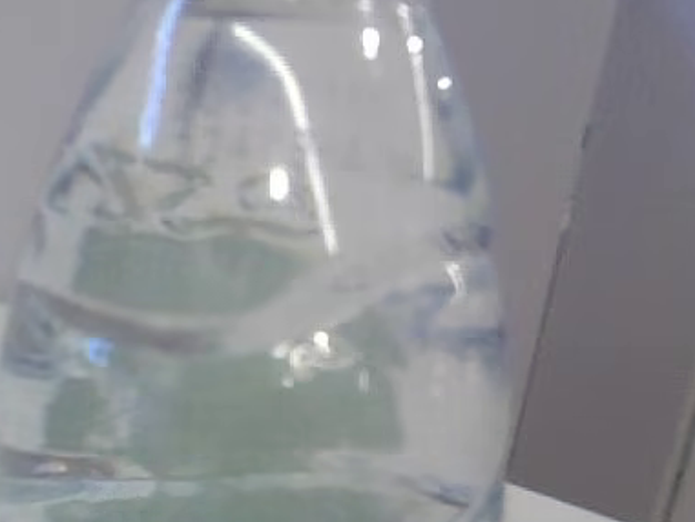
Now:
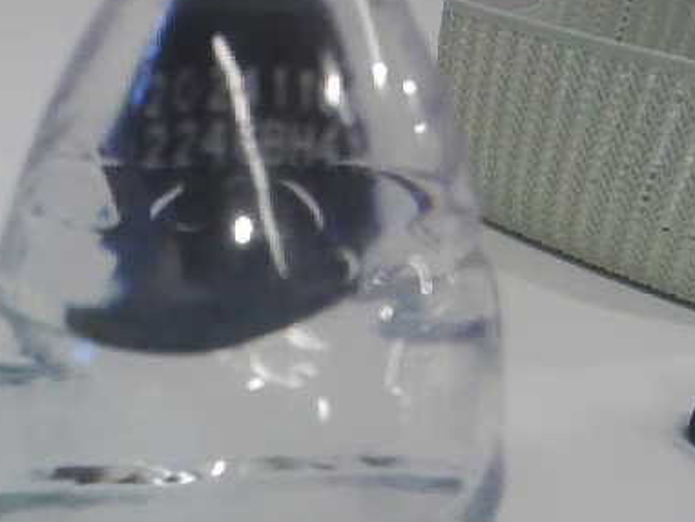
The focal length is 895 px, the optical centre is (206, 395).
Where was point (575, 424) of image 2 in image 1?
out of view
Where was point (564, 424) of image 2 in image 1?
out of view
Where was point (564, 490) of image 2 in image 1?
out of view
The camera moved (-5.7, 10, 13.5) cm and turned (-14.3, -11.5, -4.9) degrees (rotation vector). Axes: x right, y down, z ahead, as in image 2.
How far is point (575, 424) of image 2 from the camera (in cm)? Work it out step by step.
In image 1: out of view, so can't triangulate
Depth by eye ≈ 30.1 cm
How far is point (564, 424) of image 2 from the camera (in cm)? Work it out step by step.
In image 1: out of view, so can't triangulate
Depth by eye ≈ 30.1 cm
